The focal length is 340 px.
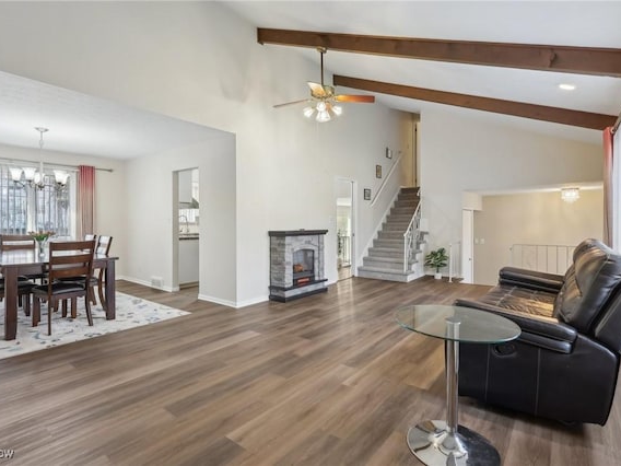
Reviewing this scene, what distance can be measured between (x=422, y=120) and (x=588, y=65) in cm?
530

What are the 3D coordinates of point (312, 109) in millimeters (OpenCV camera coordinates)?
(18, -1669, 4576)

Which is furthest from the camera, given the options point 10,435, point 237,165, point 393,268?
point 393,268

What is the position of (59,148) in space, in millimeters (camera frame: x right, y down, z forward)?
(-4608, -1554, 6076)

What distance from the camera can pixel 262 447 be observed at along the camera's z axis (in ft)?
6.42

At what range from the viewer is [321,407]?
7.83 feet

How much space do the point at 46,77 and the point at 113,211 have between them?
4.53 metres

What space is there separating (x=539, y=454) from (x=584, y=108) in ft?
15.3

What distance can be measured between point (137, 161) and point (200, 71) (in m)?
3.34

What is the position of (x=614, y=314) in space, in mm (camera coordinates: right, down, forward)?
(1779, 476, 2014)

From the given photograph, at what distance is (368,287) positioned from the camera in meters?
6.81

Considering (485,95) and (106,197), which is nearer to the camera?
(485,95)

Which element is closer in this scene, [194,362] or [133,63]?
[194,362]

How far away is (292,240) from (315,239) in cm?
69

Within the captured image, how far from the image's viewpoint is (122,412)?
90.6 inches

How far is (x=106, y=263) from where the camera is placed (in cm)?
439

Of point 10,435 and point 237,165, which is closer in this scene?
point 10,435

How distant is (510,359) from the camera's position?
2.25 metres

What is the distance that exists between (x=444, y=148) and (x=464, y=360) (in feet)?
21.5

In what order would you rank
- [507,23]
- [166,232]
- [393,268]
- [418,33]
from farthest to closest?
1. [393,268]
2. [166,232]
3. [418,33]
4. [507,23]

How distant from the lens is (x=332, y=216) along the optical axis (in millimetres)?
7201

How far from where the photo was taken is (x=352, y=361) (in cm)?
319

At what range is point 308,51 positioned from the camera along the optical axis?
599 cm
